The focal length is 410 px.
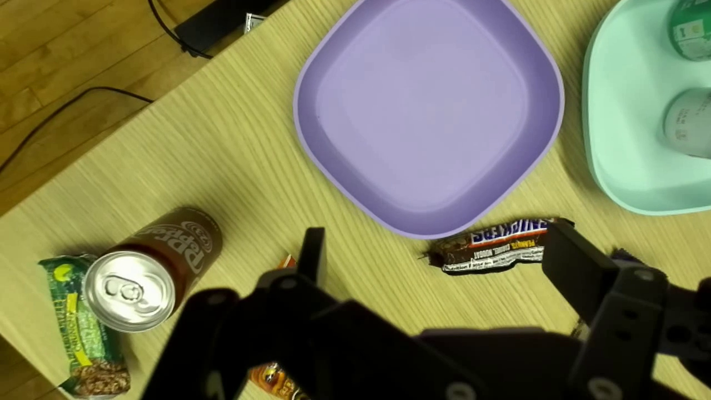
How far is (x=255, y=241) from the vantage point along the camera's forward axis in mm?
350

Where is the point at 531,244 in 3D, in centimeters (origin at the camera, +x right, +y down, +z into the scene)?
(14.7, 3.8, 34.7)

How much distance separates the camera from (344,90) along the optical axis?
32.5 centimetres

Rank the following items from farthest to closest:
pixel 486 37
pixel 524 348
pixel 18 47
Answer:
pixel 18 47, pixel 486 37, pixel 524 348

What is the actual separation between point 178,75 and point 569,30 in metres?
0.95

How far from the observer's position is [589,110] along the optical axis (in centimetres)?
31.4

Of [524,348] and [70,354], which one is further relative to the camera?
[70,354]

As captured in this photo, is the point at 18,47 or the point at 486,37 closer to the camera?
the point at 486,37

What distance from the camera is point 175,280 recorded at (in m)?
0.24

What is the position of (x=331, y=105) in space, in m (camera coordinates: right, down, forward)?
(-0.021, -0.076, 0.327)

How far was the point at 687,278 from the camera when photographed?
379mm

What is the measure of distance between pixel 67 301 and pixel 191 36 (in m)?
0.84

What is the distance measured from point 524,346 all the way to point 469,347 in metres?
0.01

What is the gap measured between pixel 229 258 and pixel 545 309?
29.1 centimetres

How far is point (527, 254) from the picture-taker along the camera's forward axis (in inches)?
13.65

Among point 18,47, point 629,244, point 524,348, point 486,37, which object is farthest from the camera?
point 18,47

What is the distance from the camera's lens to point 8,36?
98.8cm

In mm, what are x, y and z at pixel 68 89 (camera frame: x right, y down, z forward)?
(-726, -277, 1021)

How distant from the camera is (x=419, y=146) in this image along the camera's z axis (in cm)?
33.9

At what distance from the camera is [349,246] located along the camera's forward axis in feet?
1.17

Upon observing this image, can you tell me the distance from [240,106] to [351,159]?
0.322ft

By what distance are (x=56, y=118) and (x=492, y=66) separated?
1127mm
